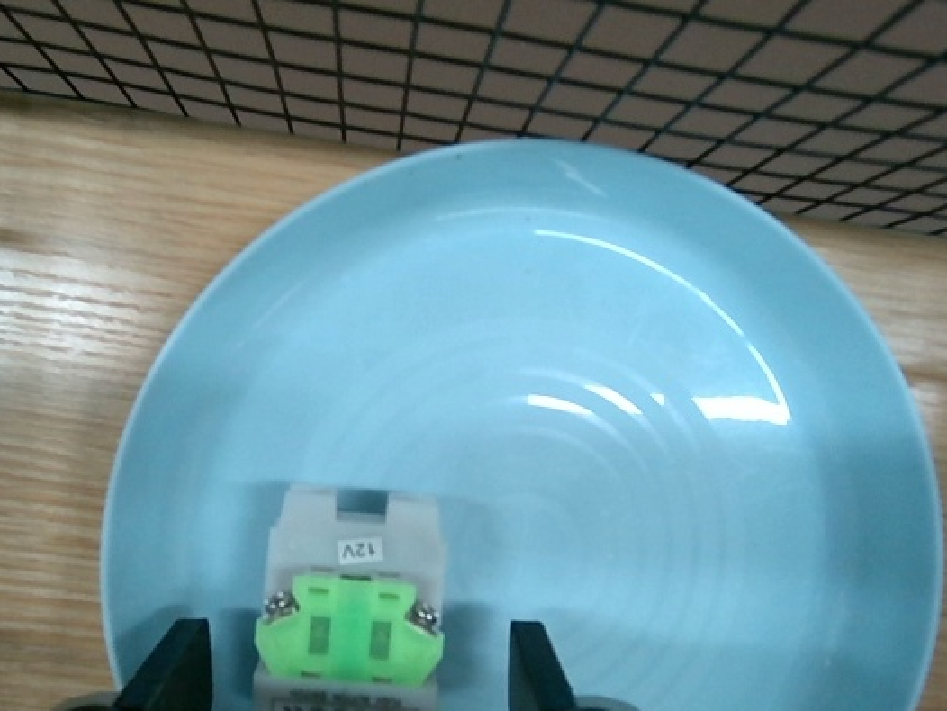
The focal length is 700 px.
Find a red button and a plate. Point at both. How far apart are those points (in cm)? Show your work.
Red button: pixel (348, 645), depth ≈ 13.9 cm
Plate: pixel (631, 440), depth ≈ 16.7 cm
Gap in the image plane ≈ 7.7 cm
Depth gap = 16.7 - 13.9 = 2.8 cm
Total distance = √(gap in the image plane² + depth gap²) = √(7.7² + 2.8²) = 8.2 cm
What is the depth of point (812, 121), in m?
0.231
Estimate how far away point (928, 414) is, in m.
0.178
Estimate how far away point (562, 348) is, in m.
0.163
